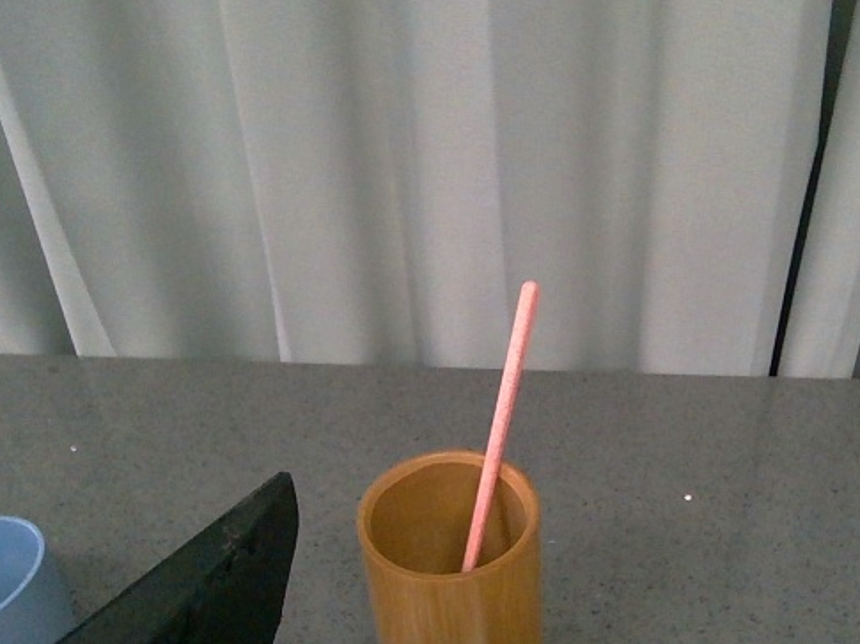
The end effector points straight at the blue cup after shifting 9 in left and 8 in down.
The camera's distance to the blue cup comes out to 13 in.
